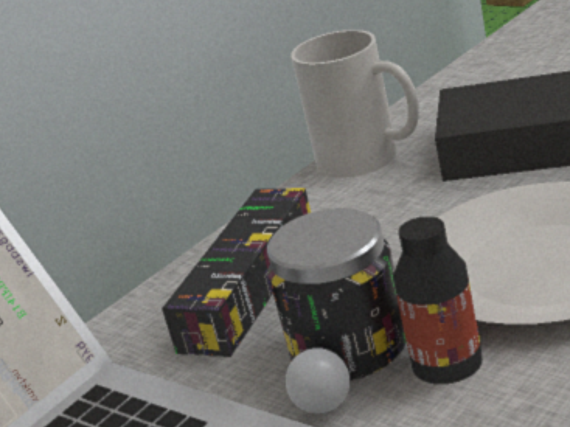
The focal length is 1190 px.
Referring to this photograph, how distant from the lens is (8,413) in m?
0.827

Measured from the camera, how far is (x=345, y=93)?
1.057 m

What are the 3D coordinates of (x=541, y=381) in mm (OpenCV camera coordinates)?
(166, 109, 774)

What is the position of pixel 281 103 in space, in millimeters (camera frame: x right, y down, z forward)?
(-4, -139, 1493)

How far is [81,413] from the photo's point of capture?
831mm

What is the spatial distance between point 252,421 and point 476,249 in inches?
9.78

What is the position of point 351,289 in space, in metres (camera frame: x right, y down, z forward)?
(0.044, 0.050, 0.781)

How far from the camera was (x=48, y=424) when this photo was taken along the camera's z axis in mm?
828

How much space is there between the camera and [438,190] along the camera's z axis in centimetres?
103.5

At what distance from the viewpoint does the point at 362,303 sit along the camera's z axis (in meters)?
0.788

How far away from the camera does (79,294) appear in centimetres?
130.2

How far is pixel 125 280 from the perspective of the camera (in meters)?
1.348

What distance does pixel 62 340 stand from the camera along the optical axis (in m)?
0.869
